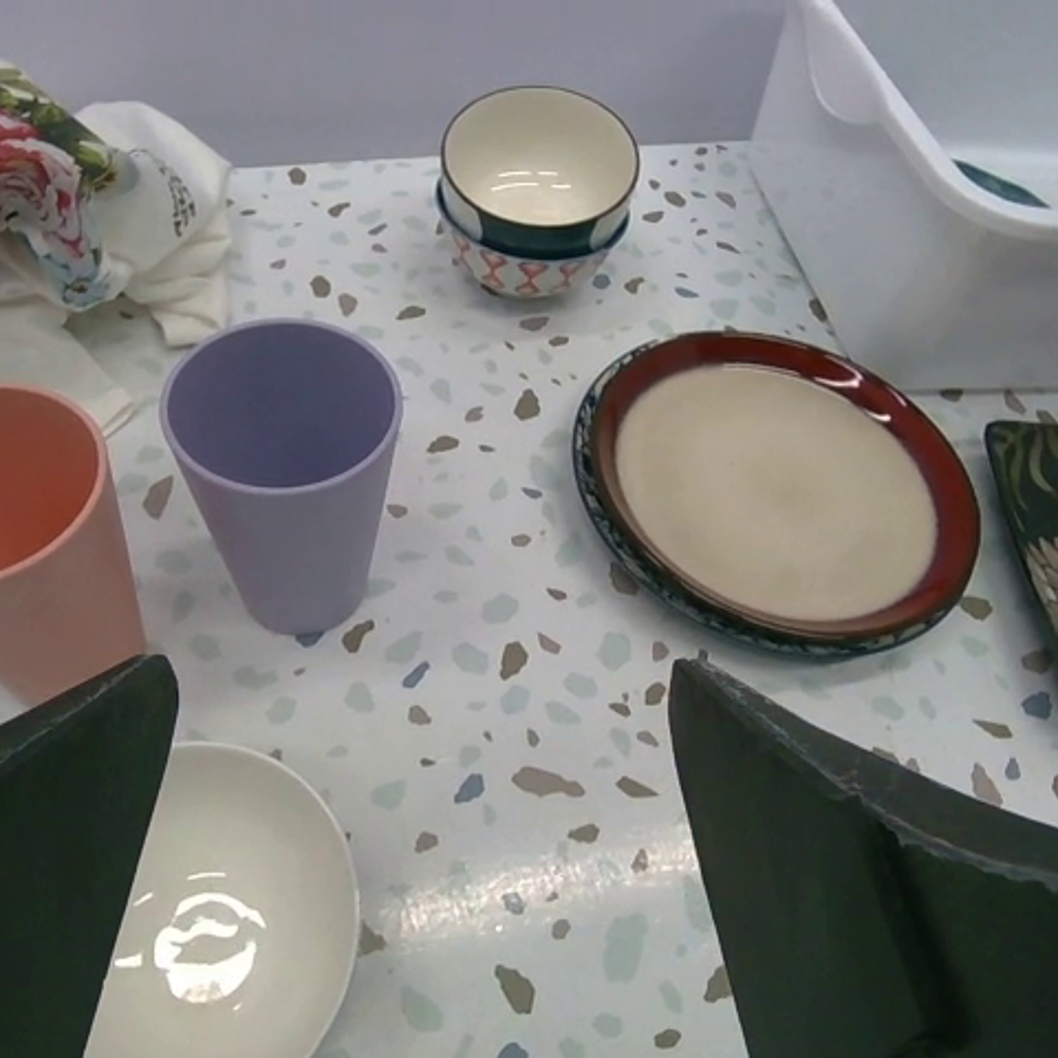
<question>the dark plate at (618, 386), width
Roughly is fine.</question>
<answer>It measures about 209 mm.</answer>
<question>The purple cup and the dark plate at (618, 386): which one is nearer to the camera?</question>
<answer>The purple cup is closer to the camera.</answer>
